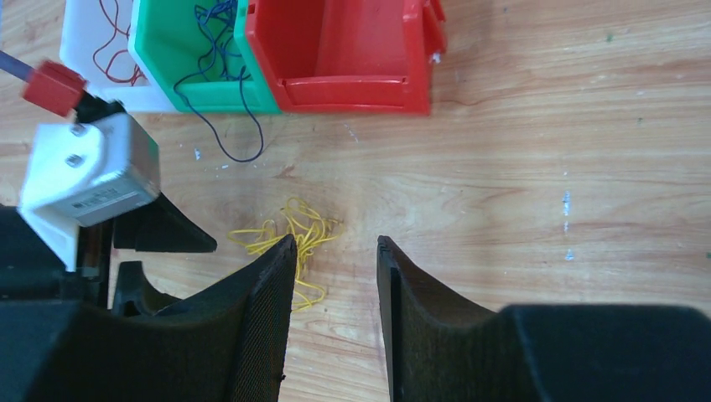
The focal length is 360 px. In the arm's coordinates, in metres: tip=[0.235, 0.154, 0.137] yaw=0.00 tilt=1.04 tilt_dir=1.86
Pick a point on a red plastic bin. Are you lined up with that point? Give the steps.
Red plastic bin: pixel (344, 50)
Going straight down, the gripper lands at: (421, 241)
Offset right in the image ≈ -0.059 m
Offset up in the image ≈ 0.156 m
Image right, in the arm's axes = (cos(yaw), sin(yaw)) = (cos(0.00), sin(0.00)) = (1.000, 0.000)
Image up, in the arm's axes = (-sin(yaw), cos(yaw)) = (0.000, 1.000)
Move = offset right · image right + offset up · image up = -0.059 · (1.000, 0.000) + 0.156 · (0.000, 1.000) = (-0.059, 0.156) m
New position = tip + move = (0.235, 0.154) + (-0.059, 0.156) = (0.176, 0.310) m
Length of the move = √((-0.059)² + 0.156²) = 0.167 m
Lined up (within 0.02 m)? 0.167 ≥ 0.02, so no
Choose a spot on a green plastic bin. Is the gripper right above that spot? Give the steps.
Green plastic bin: pixel (171, 42)
Going straight down, the gripper lands at: (421, 241)
Offset right in the image ≈ -0.202 m
Offset up in the image ≈ 0.173 m
Image right, in the arm's axes = (cos(yaw), sin(yaw)) = (cos(0.00), sin(0.00)) = (1.000, 0.000)
Image up, in the arm's axes = (-sin(yaw), cos(yaw)) = (0.000, 1.000)
Move = offset right · image right + offset up · image up = -0.202 · (1.000, 0.000) + 0.173 · (0.000, 1.000) = (-0.202, 0.173) m
New position = tip + move = (0.235, 0.154) + (-0.202, 0.173) = (0.033, 0.327) m
Length of the move = √((-0.202)² + 0.173²) = 0.266 m
Lined up (within 0.02 m)? 0.266 ≥ 0.02, so no
